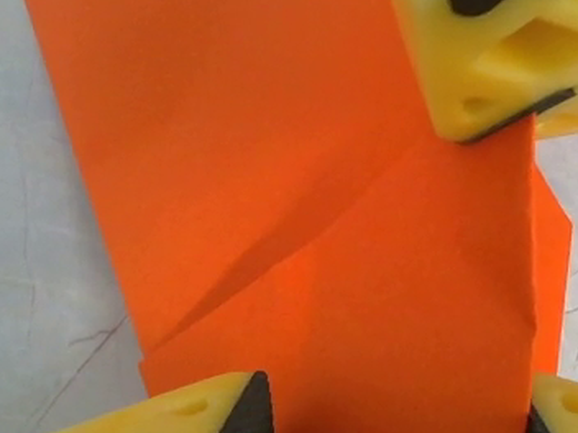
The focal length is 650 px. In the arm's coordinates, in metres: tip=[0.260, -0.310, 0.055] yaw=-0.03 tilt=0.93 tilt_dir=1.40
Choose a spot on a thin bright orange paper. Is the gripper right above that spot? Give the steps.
Thin bright orange paper: pixel (396, 396)
Spot straight below the gripper: (383, 408)
Error right in the image ~ 0.001 m
Error up in the image ~ 0.002 m
Image right, in the arm's axes = (cos(yaw), sin(yaw)) = (cos(-0.03), sin(-0.03)) = (1.000, -0.030)
Image up, in the arm's axes = (-sin(yaw), cos(yaw)) = (0.030, 1.000)
Move = error right * image right + error up * image up = 0.001 * (1.000, -0.030) + 0.002 * (0.030, 1.000) = (0.001, 0.002) m
New position = tip + move = (0.260, -0.310) + (0.001, 0.002) = (0.261, -0.308) m
Distance to move = sqrt(0.001**2 + 0.002**2) = 0.002 m
Lined up (within 0.02 m)? 0.002 < 0.02, so yes
